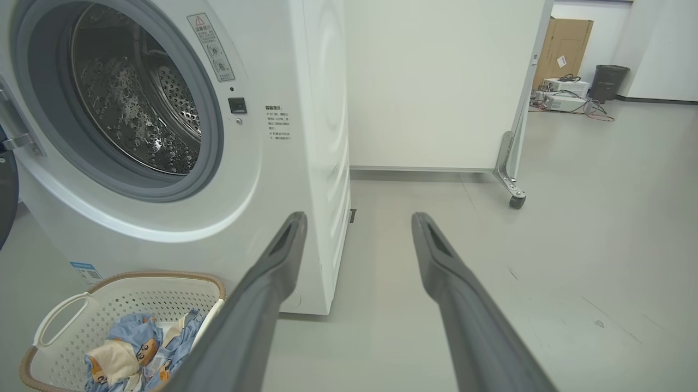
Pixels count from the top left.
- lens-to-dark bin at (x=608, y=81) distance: 225.2 cm
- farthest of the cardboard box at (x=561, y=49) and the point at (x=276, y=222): The cardboard box at (x=561, y=49)
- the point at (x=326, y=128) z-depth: 48.5 cm
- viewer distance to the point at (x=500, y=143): 98.6 cm
